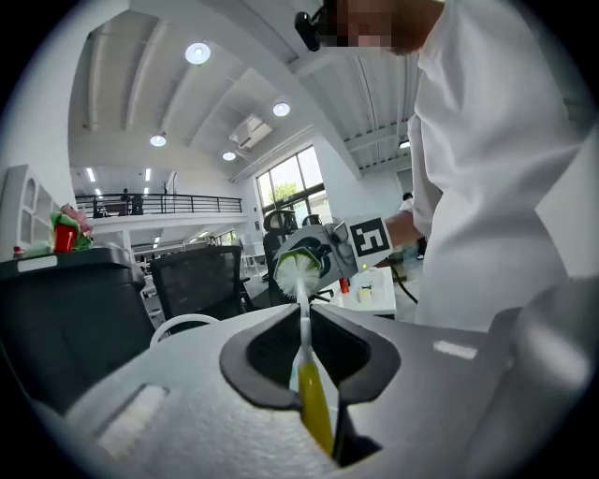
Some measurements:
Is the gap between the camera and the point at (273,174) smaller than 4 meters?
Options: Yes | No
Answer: No
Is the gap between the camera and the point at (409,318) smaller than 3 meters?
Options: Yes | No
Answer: Yes
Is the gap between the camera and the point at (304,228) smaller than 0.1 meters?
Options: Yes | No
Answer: No
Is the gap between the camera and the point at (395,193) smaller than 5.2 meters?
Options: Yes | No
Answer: Yes
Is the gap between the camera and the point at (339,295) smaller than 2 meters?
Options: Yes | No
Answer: Yes
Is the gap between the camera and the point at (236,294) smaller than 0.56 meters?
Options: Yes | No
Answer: No
